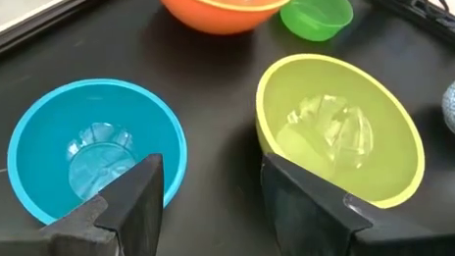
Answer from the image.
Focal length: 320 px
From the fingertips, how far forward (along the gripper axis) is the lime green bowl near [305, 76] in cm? 29.6 centimetres forward.
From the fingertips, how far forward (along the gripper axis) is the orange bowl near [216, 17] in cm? 34.7 centimetres forward.
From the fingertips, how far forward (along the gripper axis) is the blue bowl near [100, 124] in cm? 23.0 centimetres forward.
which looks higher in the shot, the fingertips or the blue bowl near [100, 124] In the shot, the blue bowl near [100, 124] appears higher than the fingertips.
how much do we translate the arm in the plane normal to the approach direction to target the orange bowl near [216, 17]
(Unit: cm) 3.3 centimetres right and 3.2 centimetres up should do it.
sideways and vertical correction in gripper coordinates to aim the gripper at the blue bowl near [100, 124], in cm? In the gripper's own frame, pointing the fingers straight at the blue bowl near [100, 124] calls for a shift of 10.2 centimetres left and 7.6 centimetres down.
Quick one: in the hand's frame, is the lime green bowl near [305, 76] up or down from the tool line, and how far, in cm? The gripper's vertical error to the lime green bowl near [305, 76], expressed in its own frame, is 3.8 centimetres down.
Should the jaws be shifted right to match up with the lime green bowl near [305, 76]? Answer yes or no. Yes
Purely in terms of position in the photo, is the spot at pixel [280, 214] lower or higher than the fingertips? In the photo, the spot at pixel [280, 214] appears lower than the fingertips.
